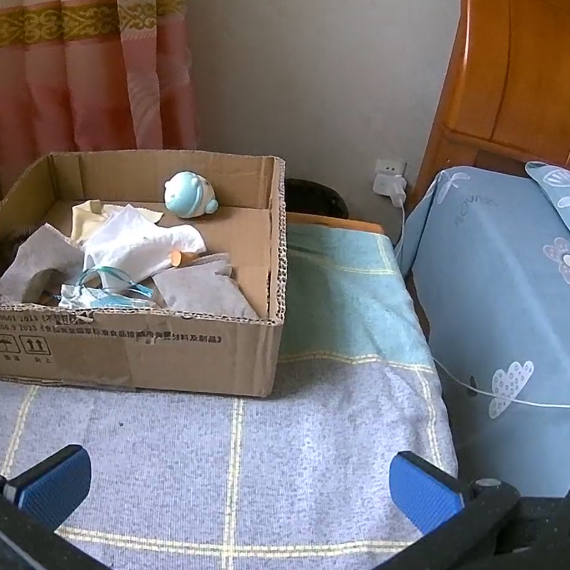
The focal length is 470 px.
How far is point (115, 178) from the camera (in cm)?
46.7
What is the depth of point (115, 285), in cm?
36.1
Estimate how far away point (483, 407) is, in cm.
73.8
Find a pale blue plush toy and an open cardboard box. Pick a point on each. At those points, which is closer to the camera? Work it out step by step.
Pale blue plush toy: at (189, 194), depth ≈ 43.5 cm
Open cardboard box: at (108, 353), depth ≈ 30.1 cm
Compare the depths: 30.1 < 43.5
Answer: open cardboard box
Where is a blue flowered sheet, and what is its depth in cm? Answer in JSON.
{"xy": [539, 315], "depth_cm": 62.4}
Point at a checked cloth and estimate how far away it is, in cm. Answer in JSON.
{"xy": [227, 466], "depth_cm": 30.1}
